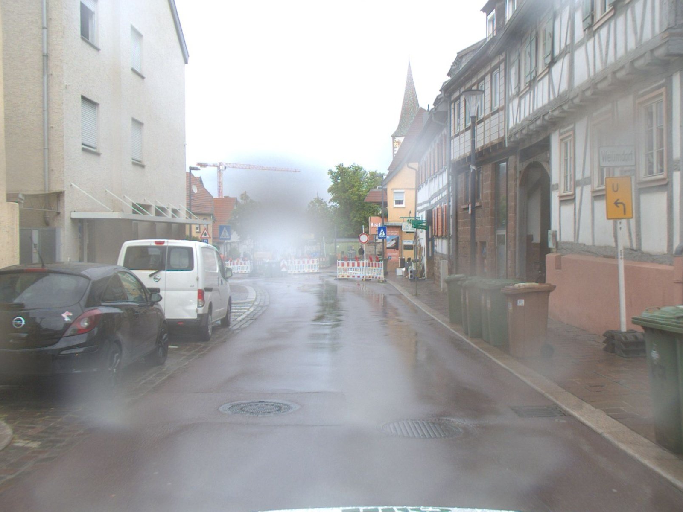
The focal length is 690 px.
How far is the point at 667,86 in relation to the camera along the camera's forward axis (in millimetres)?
9987

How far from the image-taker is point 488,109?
2172 cm

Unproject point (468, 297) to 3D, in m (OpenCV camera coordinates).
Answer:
(2.51, 0.77, 13.54)

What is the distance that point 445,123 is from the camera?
28.4 m

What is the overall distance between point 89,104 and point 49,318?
13.3 meters

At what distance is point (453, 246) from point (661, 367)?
2160 cm

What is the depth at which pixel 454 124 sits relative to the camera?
26143 millimetres

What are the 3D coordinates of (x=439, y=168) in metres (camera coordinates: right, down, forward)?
(4.44, -3.78, 31.04)

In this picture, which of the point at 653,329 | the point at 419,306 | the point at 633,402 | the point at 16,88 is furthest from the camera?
the point at 419,306

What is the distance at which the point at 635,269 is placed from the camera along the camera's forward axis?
35.6ft

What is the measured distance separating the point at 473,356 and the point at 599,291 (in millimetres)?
3505

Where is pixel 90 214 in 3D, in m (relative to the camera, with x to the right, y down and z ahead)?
(-6.39, -1.01, 17.72)

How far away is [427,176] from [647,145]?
26640 mm

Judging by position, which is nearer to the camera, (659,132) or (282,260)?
(659,132)

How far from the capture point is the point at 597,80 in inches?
480

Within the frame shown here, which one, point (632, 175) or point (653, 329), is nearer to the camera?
point (653, 329)

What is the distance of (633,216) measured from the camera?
1041 cm

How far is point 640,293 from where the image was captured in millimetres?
10801

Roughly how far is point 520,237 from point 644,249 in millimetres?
8627

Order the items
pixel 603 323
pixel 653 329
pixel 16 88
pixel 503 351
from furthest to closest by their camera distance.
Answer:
pixel 16 88 > pixel 603 323 > pixel 503 351 > pixel 653 329

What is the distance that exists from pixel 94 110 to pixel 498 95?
11.9 metres

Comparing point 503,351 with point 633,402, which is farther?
point 503,351

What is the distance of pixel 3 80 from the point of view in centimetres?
1429
